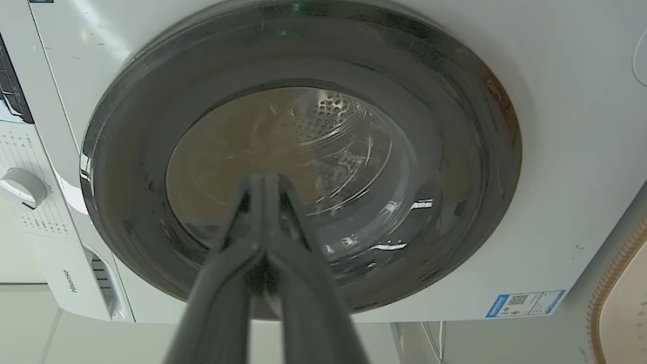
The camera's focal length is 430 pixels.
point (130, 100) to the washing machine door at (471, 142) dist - 345mm
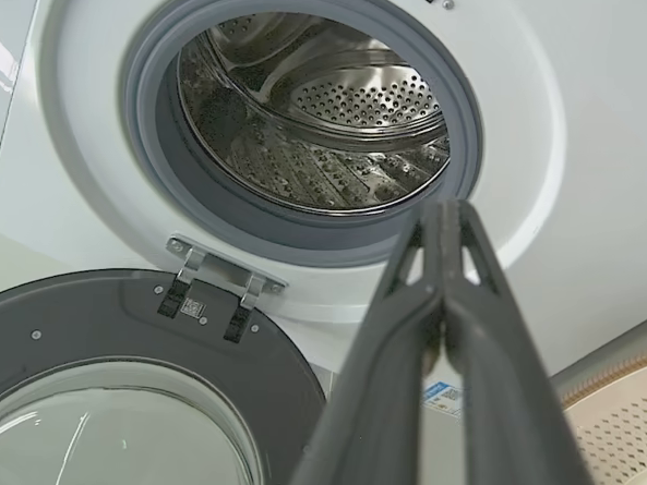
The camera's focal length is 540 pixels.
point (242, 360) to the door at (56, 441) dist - 179mm
